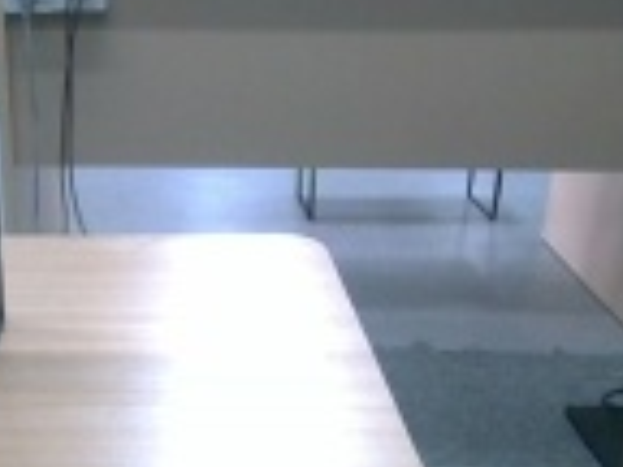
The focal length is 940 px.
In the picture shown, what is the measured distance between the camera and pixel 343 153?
1635 millimetres

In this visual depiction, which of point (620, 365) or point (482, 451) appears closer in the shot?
point (482, 451)

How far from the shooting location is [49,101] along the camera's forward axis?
153.8 centimetres

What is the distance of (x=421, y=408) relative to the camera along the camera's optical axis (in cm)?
154.8

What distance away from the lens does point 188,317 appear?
1.348 ft

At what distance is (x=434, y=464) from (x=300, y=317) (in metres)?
1.033

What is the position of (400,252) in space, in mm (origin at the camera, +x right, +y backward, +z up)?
(187, -2217, -47)

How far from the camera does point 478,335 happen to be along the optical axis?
1827 mm

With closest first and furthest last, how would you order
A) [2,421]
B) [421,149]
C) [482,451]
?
[2,421]
[482,451]
[421,149]

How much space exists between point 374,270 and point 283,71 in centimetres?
65.0

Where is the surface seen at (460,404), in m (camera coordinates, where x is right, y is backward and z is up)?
(0.229, -1.577, -0.274)

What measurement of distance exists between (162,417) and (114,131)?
129.6cm

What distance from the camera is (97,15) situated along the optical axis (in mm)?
1509

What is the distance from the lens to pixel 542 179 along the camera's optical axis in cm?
269.9

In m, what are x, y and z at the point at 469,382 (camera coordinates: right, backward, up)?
(0.251, -1.642, -0.249)

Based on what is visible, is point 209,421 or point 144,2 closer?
point 209,421

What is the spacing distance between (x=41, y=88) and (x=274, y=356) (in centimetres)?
125.9

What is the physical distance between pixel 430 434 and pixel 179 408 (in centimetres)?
119.2

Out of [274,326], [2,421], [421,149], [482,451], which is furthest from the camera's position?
[421,149]

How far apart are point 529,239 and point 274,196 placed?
2.113 feet

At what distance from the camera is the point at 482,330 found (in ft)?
6.042

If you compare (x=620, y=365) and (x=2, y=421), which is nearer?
(x=2, y=421)

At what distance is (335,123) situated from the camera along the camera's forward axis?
161.4 centimetres
